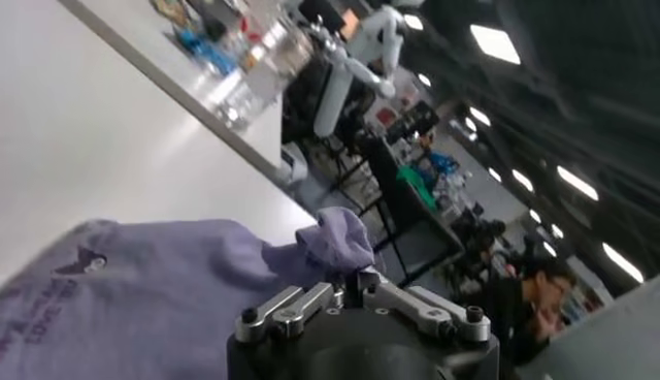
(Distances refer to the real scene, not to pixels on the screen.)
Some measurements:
1. how far away is the point at 462,92 from the point at 44,261
roughly 7.70m
2. Which lies at the greater depth: the point at 128,193 or the point at 44,261?
the point at 128,193
3. How much distance separates the camera from the point at 611,211?
roughly 5.59m
4. What's the depth to the point at 462,92?
roughly 7.01m
5. The point at 26,267 or the point at 599,61: which one is nearer the camera?
the point at 26,267
6. Depth of the point at 658,161 from the viewer?
roughly 4.53m
